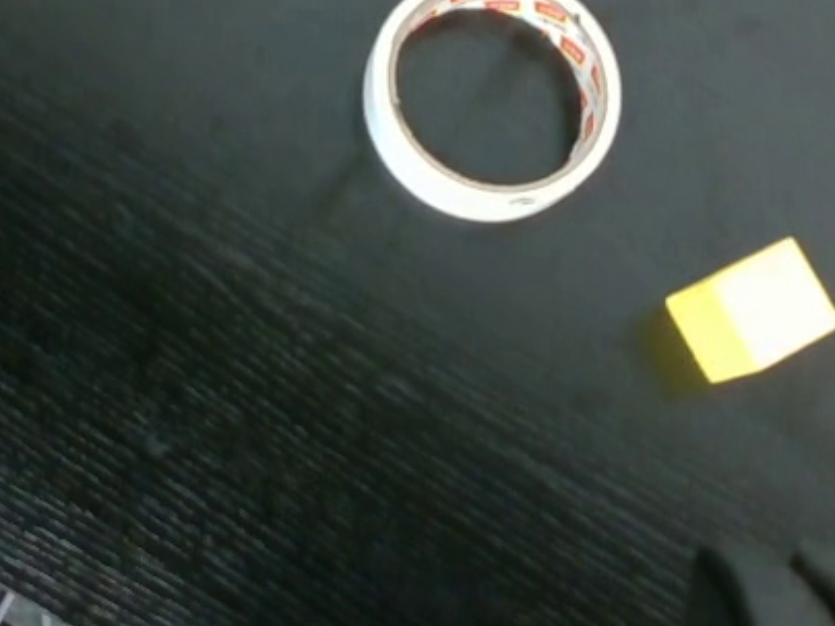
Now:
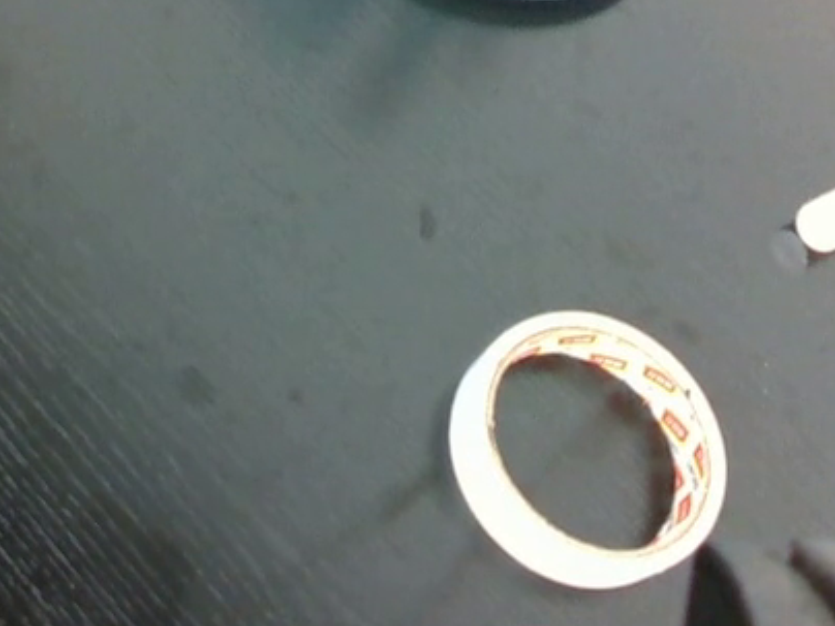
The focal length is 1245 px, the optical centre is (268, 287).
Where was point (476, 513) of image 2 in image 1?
[402, 182]
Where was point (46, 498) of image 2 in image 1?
[22, 270]
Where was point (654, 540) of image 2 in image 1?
[566, 162]
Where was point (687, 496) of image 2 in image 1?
[590, 115]
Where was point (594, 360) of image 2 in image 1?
[490, 7]
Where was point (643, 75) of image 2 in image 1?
out of view
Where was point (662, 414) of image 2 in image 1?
[560, 41]
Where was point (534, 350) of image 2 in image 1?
[429, 15]
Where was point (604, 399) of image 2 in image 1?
[507, 41]
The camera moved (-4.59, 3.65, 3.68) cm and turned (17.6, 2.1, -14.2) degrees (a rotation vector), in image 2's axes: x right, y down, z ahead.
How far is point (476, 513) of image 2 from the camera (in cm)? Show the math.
In image 1: (402, 182)
Lens distortion: small
Without the rotation = (402, 182) rotated by (-17.6, -2.1, 14.2) degrees = (333, 597)
Shift in x = 333 - 476 = -143 px
Pixels from centre = 333 - 268 = 65 px
Depth = (focal length * move right - pixels from centre * move ahead) / shift = (1245 * (-4.59) - 65 * 3.68) / (-143) = (-5714.55 - 239.2) / (-143) = -5953.75 / (-143) = 41.6 cm
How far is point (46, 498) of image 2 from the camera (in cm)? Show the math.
In image 1: (22, 270)
Lens distortion: small
Without the rotation = (22, 270) rotated by (-17.6, -2.1, 14.2) degrees = (-72, 590)
Shift in x = -72 - 46 = -118 px
Pixels from centre = -72 - 268 = -340 px
Depth = (focal length * move right - pixels from centre * move ahead) / shift = (1245 * (-4.59) - (-340) * 3.68) / (-118) = (-5714.55 - (-1251.2)) / (-118) = -4463.35 / (-118) = 37.8 cm
